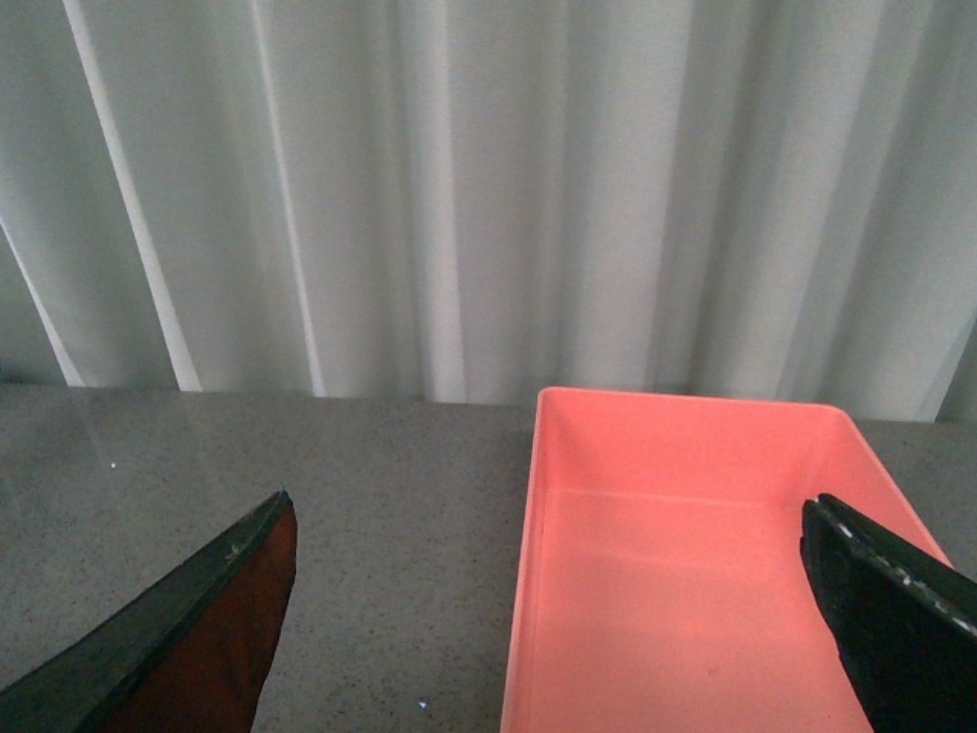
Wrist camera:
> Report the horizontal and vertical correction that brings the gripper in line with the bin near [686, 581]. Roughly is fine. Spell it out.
fourteen centimetres to the right, then twenty-nine centimetres down
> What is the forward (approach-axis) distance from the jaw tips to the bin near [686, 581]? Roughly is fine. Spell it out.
twenty-four centimetres
